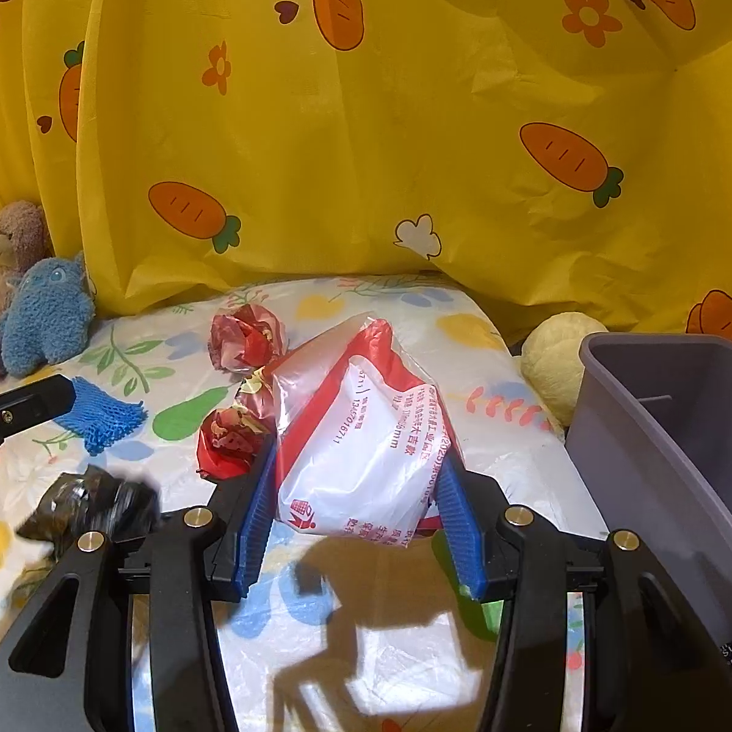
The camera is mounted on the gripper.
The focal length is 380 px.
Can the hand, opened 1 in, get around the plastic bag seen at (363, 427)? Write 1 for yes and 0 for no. 0
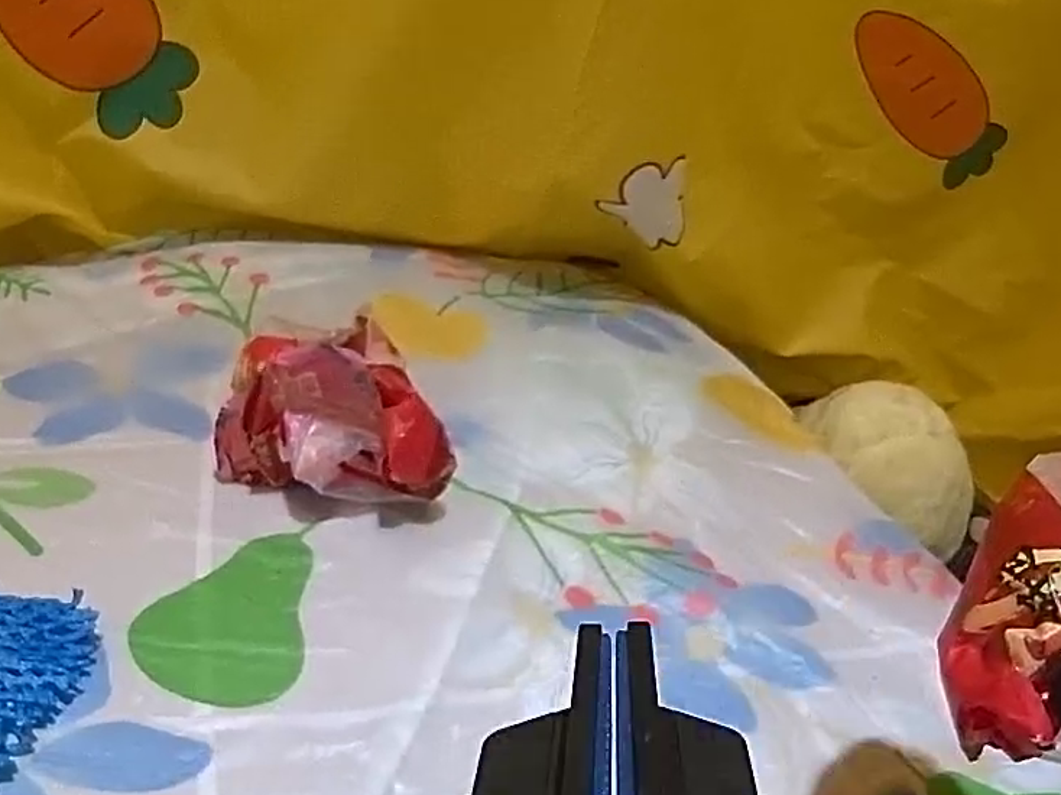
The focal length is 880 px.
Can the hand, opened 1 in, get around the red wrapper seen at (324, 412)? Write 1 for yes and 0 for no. 0
